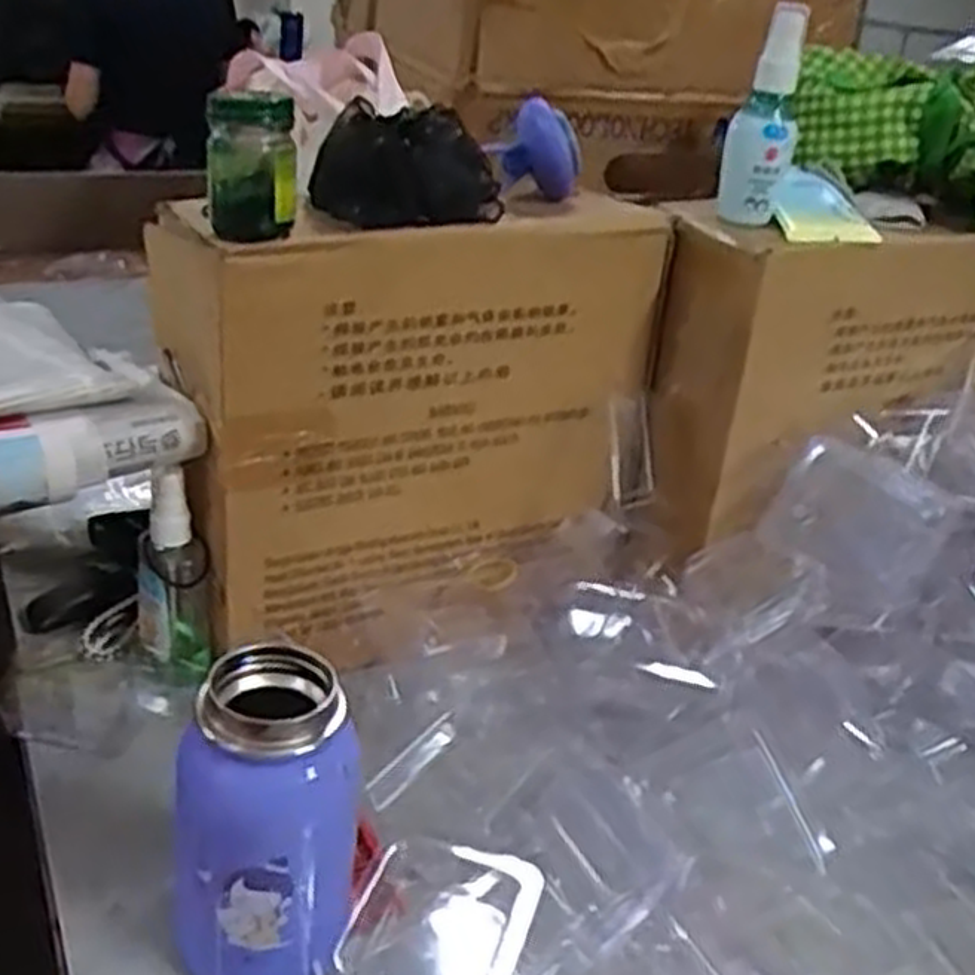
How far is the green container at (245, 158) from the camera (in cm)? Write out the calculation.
Edges: (248, 90), (248, 244)
Actual span ~ 7.5 cm
Apparent span = 244 - 90 = 154 px
Focal length ~ 1090 px
Depth = focal length * actual span / apparent span = 1090 * 7.5 / 154 = 53.1 cm
